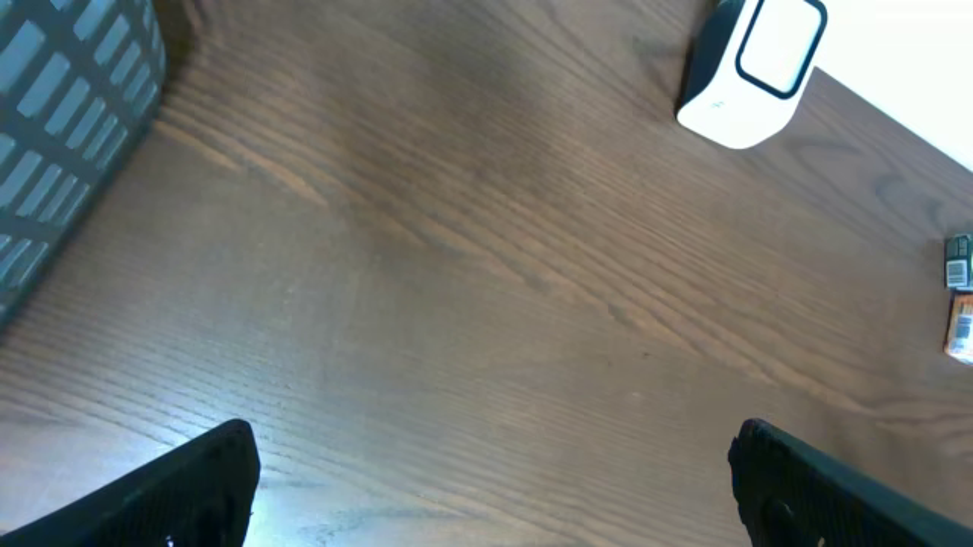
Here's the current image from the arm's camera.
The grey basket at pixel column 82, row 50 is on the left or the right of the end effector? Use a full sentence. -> To line up with the grey basket, the gripper must shift left.
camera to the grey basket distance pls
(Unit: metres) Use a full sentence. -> Along the camera's viewing axis, the grey basket is 0.199m out.
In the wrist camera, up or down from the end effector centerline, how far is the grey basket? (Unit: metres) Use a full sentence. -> Aligning the fingers with the grey basket, as seen in the wrist camera, takes a vertical move of 0.067m up.
